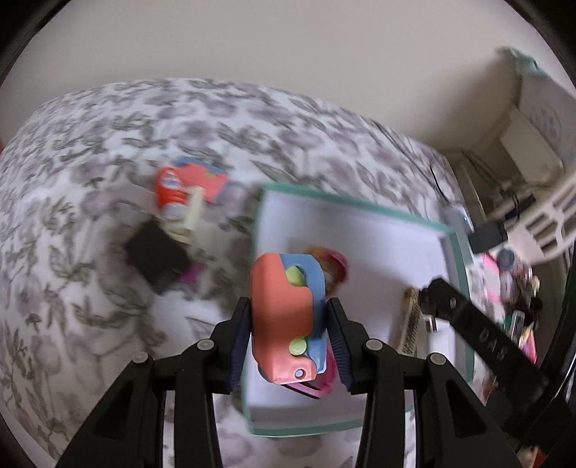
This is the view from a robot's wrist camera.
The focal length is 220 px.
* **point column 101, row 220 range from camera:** 18.4 centimeters
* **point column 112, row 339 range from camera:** 14.5 centimeters
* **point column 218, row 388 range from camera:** 6.3 centimeters
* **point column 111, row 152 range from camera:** 22.0 centimeters
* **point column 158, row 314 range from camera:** 16.9 centimeters
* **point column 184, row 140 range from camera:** 25.3 centimeters
